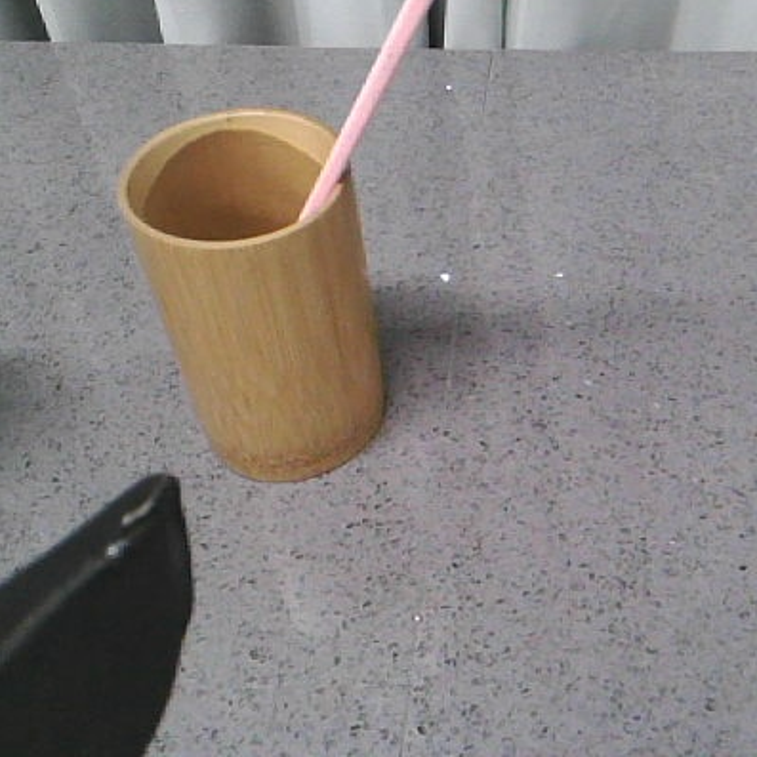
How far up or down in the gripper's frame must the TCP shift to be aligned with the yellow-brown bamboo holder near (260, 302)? The gripper should go 4.6 cm down.
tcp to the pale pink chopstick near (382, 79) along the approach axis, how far The pale pink chopstick near (382, 79): 19.8 cm.
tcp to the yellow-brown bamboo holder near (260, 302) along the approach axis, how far The yellow-brown bamboo holder near (260, 302): 19.1 cm.
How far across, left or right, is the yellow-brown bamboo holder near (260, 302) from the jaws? It's 7.7 cm to the left.
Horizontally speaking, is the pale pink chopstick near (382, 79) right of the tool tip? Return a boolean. false
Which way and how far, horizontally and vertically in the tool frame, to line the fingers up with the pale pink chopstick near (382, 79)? It's 3.5 cm to the left and 2.6 cm up in the gripper's frame.
